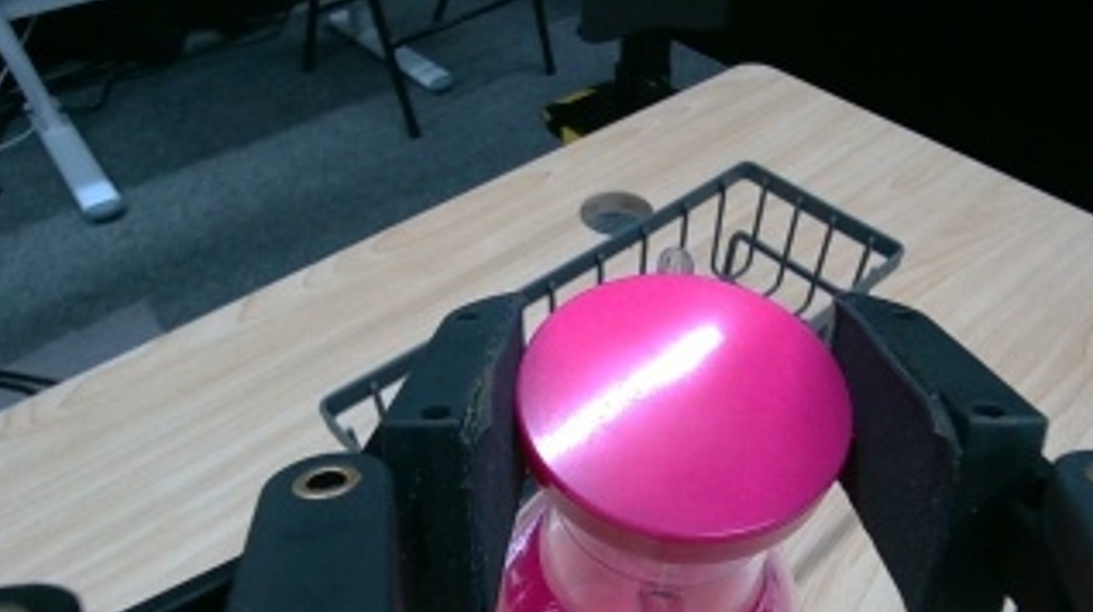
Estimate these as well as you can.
Measured side to side, is the round pink lid at (678, 390) larger than 20 mm?
A: Yes
B: No
A
Give the depth of the round pink lid at (678, 390) relative to the camera.
A: 62 mm
B: 88 mm
C: 127 mm
D: 43 mm
B
